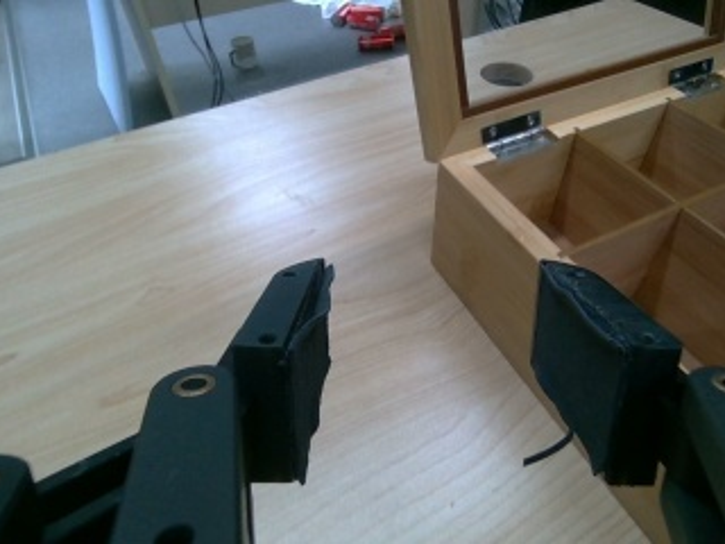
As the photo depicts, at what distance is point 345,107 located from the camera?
424 mm

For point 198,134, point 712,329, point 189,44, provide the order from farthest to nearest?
point 189,44 → point 198,134 → point 712,329

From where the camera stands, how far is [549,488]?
206mm

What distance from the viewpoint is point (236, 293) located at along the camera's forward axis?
0.289m

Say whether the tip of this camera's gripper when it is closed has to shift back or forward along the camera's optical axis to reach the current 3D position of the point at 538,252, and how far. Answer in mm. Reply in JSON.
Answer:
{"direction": "forward", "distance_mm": 84}

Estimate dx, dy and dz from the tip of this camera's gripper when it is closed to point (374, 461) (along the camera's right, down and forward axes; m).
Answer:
(-0.010, 0.077, 0.106)

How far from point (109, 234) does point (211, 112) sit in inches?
6.16

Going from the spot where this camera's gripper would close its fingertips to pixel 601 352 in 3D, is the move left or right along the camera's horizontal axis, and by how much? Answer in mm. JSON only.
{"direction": "right", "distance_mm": 21}

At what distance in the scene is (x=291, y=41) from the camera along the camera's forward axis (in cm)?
209.0

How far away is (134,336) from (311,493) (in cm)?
13.2

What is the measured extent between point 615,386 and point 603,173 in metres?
0.208

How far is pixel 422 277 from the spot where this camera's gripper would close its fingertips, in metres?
0.177

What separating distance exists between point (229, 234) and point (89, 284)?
3.38 inches

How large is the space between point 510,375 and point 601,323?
6.94 inches

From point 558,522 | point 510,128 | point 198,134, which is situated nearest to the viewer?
point 558,522

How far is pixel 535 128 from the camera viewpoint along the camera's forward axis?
257 mm

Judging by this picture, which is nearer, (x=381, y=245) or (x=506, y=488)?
(x=506, y=488)

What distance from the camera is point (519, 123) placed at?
25.4 centimetres

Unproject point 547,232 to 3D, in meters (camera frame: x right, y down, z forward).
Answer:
(0.114, -0.024, 0.297)

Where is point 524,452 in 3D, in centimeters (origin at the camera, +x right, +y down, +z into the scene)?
(7.3, 8.1, 21.7)

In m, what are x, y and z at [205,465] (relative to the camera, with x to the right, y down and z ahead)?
(-0.017, 0.021, 0.055)

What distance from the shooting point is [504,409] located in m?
0.231

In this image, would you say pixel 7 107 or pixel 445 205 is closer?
pixel 445 205

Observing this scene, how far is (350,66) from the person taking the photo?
6.290 feet

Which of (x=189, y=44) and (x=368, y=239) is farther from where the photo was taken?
(x=189, y=44)

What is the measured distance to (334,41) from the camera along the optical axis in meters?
2.082

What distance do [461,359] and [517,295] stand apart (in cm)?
5.2
